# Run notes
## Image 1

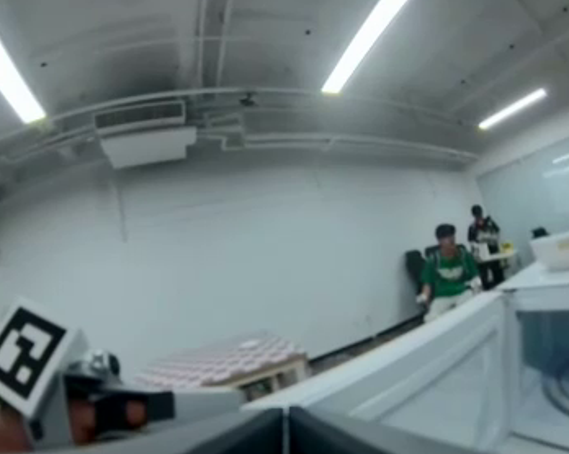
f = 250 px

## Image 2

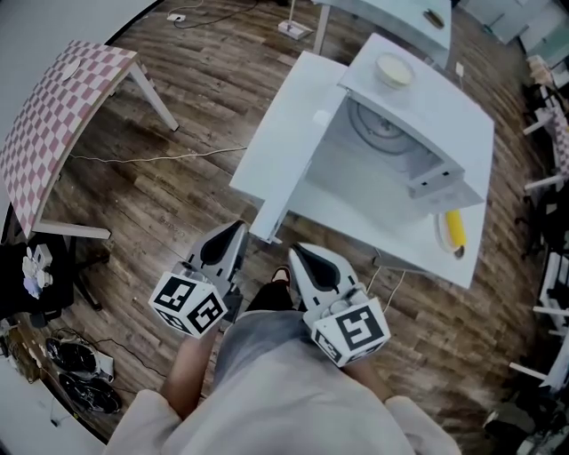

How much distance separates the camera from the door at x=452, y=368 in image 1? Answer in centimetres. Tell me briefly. Roughly 20 cm.
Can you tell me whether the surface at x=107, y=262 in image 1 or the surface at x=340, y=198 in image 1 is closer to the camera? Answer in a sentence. The surface at x=107, y=262 in image 1 is closer to the camera.
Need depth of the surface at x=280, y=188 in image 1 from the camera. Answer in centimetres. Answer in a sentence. It's roughly 339 cm from the lens.
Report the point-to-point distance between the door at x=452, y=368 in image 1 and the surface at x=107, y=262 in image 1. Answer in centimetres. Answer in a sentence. The distance is about 319 cm.
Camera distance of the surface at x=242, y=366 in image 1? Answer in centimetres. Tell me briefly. Somewhere near 105 cm.
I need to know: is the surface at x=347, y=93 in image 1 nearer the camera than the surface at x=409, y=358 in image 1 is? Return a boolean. False
